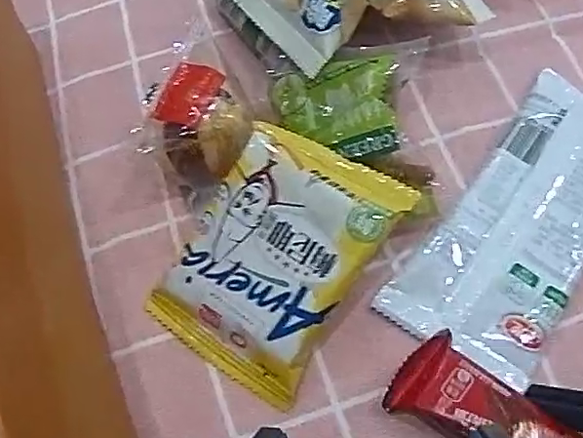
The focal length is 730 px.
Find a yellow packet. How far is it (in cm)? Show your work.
Position in the image: (286, 260)
Edges: (214, 365), (342, 157)
Apparent span = sqrt((342 - 214)^2 + (365 - 157)^2) = 244 px
True span: about 8.8 cm
Distance = focal length * true span / apparent span = 730 * 8.8 / 244 = 26.3 cm
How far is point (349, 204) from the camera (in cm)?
24.9
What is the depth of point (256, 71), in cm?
31.7
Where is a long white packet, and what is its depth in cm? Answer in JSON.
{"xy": [521, 233], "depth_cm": 27.4}
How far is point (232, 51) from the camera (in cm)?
32.2
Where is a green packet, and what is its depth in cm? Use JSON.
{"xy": [347, 102], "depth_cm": 26.4}
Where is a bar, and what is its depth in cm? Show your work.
Position in the image: (466, 403)
Edges: (401, 366), (579, 435)
Apparent span = sqrt((579 - 401)^2 + (435 - 366)^2) = 191 px
True span: about 6.5 cm
Distance = focal length * true span / apparent span = 730 * 6.5 / 191 = 24.8 cm
